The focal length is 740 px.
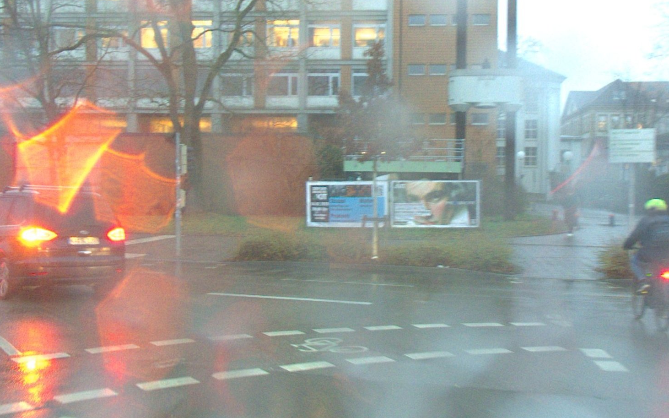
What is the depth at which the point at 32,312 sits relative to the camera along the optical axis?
1136 cm

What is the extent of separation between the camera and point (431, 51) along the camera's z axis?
56523 mm

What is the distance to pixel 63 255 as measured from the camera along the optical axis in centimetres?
1174

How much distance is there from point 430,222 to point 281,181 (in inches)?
693

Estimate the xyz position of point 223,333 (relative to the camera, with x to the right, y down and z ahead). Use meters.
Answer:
(-1.36, 1.46, 9.18)

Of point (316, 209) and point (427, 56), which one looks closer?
point (316, 209)

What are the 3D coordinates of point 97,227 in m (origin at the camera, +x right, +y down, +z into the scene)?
(-3.79, 0.29, 12.01)

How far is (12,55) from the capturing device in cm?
2822

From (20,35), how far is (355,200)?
56.7 feet

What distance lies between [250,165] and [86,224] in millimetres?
33069

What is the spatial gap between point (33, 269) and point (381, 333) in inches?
220

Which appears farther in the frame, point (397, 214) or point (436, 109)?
point (436, 109)

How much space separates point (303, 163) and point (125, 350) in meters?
36.6

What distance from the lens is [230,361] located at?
757 cm

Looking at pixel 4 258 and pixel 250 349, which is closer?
pixel 250 349

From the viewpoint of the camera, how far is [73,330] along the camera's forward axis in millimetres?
11731

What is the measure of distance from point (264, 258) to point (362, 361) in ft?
42.8

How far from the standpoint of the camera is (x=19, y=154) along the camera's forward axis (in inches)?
1873

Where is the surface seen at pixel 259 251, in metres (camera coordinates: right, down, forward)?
(-2.08, 1.12, 20.50)

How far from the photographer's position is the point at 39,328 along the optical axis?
11.4 metres

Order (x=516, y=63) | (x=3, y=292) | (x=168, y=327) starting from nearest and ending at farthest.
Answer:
(x=168, y=327) → (x=3, y=292) → (x=516, y=63)

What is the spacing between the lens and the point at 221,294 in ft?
44.0

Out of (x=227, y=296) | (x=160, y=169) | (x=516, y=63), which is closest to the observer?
(x=227, y=296)
